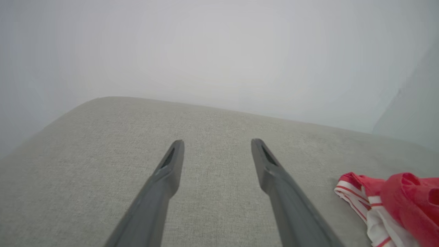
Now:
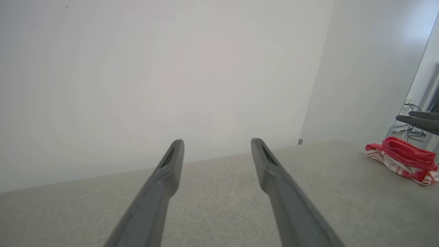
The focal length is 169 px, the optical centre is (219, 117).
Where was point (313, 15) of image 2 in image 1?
out of view
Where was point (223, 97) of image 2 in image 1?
[304, 58]
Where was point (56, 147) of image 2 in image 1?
[164, 69]
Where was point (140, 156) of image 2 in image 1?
[219, 94]
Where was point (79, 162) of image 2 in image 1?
[176, 86]
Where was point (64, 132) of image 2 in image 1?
[173, 59]
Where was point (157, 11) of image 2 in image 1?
out of view
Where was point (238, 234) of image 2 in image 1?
[307, 153]
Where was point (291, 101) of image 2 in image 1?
[374, 79]
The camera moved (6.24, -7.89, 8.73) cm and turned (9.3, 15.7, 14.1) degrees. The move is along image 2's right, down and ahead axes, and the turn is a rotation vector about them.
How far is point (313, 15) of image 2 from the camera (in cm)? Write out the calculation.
Match in image 1: out of view, so can't triangulate
Depth ≈ 56.1 cm
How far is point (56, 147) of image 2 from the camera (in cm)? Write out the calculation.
Match in image 1: (164, 69)
Lens distortion: too large to triangulate
Depth ≈ 40.0 cm
